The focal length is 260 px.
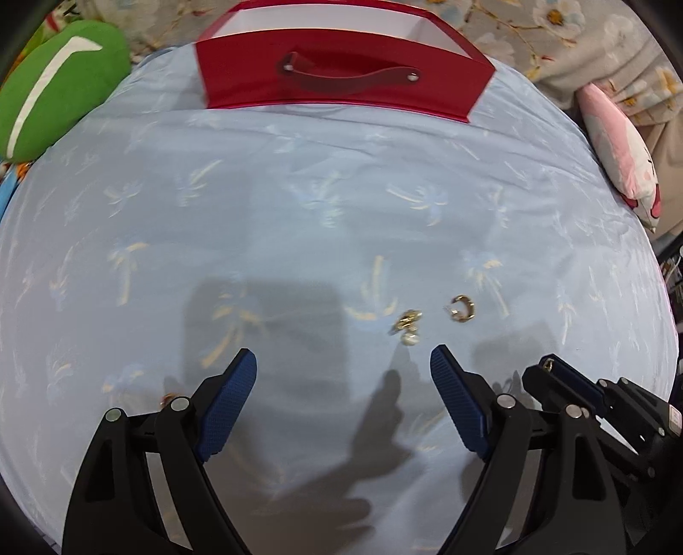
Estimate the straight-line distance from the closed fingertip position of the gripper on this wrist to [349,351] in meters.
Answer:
0.013

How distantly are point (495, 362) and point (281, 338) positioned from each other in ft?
0.451

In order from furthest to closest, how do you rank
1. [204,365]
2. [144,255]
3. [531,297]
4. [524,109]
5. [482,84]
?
[524,109] > [482,84] > [531,297] > [144,255] > [204,365]

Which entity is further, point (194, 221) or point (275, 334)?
point (194, 221)

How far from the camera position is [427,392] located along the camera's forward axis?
0.135m

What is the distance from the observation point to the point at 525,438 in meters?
0.050

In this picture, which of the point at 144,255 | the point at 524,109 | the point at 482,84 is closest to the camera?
the point at 144,255

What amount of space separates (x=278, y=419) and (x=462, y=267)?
154 mm

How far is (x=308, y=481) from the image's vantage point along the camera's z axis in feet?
0.352

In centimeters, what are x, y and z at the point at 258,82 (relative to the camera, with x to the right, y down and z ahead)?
(-8.7, -20.2, 20.8)

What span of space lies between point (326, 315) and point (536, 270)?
0.184 meters

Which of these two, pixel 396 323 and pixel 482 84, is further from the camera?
pixel 482 84

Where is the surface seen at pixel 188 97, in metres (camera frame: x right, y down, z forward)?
(-0.196, -0.229, 0.235)

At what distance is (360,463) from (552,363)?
128 millimetres

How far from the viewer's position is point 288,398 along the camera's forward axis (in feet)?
0.414

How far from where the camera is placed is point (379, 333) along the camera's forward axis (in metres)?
0.147

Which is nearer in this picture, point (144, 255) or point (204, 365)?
point (204, 365)

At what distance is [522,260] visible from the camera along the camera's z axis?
0.186 meters

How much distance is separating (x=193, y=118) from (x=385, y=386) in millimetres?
298

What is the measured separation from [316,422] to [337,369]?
0.102 ft

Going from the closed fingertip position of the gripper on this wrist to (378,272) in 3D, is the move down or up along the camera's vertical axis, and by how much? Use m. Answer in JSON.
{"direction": "up", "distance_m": 0.038}

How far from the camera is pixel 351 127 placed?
0.223 metres

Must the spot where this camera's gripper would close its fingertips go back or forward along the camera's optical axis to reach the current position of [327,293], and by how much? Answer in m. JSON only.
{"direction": "forward", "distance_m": 0.022}

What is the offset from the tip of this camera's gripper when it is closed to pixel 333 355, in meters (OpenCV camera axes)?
(-0.004, 0.008, 0.008)

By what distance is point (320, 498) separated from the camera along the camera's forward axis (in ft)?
0.339

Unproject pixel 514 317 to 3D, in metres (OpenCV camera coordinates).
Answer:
(0.127, 0.030, 0.162)

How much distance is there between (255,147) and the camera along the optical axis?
0.648ft
